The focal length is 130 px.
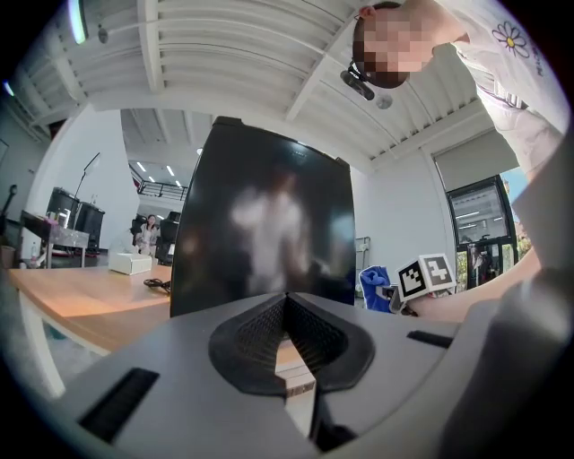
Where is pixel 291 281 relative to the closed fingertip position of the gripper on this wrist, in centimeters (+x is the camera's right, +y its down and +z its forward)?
(0.2, 5.5, 14.8)

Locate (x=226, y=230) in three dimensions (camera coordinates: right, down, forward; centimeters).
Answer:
(-10.4, 0.7, 22.7)

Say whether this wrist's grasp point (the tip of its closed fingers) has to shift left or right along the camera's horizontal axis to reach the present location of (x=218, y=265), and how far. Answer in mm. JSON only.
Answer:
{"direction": "left", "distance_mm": 122}

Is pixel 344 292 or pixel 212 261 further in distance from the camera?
pixel 344 292

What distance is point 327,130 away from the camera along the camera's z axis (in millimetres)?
1934

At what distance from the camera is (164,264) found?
1.679m

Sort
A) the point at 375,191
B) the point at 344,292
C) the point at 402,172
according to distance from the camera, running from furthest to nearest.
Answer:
the point at 375,191 > the point at 402,172 > the point at 344,292

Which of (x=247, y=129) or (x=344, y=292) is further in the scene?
(x=344, y=292)

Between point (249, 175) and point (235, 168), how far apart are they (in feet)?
0.104

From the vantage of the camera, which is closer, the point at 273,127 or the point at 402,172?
the point at 273,127

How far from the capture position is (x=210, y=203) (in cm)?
22.4

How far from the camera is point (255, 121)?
1.576 metres

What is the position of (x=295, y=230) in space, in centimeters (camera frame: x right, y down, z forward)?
(2.0, 0.9, 27.8)

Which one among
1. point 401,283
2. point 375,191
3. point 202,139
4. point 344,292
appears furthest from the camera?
point 202,139

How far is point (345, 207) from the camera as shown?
35.6 centimetres

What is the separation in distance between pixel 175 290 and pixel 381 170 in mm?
3232

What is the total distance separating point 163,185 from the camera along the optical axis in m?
4.305

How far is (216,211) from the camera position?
22.6cm

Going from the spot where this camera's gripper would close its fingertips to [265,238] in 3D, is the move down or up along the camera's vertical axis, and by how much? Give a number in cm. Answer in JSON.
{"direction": "up", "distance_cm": 3.2}

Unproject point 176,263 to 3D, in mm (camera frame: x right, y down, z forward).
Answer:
(-182, 61, 185)

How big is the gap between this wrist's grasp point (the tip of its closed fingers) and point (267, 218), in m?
0.170

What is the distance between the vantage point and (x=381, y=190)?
7.458 feet

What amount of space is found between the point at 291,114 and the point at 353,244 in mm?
1931

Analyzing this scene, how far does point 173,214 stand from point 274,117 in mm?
2091

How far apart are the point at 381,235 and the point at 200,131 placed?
18.354ft

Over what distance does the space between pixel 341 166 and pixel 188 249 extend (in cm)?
44.4

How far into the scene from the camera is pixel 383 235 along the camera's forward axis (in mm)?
2156
